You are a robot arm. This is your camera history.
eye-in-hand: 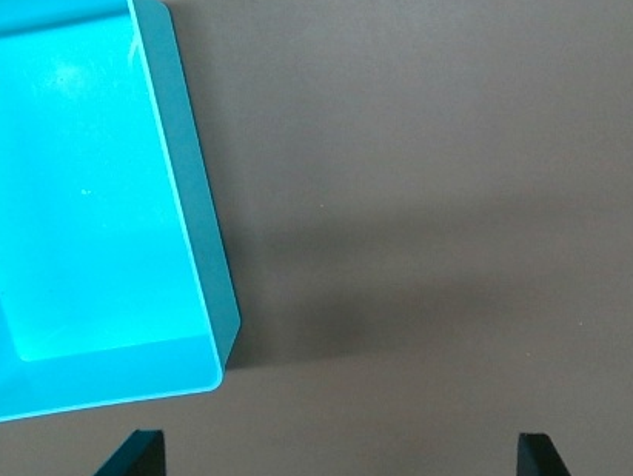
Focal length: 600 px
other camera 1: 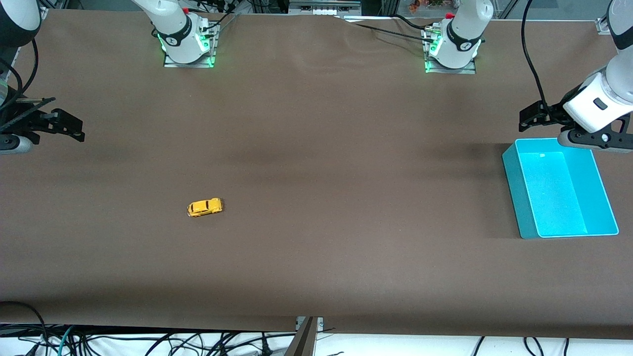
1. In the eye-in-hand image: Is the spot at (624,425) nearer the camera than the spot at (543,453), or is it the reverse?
The spot at (543,453).
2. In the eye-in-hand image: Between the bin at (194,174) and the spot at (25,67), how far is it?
7.1 in.
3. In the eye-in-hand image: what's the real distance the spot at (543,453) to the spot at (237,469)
21.1 in.
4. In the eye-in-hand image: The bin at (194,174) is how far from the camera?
19.8 in.
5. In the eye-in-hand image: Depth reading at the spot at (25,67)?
21.2 in.
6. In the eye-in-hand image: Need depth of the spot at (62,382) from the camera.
21.2 in.
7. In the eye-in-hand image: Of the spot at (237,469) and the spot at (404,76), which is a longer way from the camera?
The spot at (237,469).
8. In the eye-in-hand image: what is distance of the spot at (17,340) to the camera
23.8 in.
